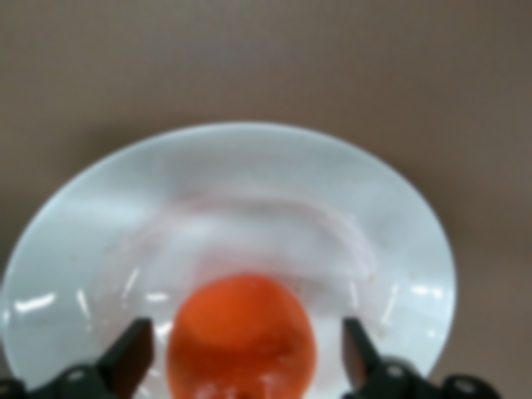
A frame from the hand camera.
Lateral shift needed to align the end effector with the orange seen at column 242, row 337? Left by 0.1 cm.
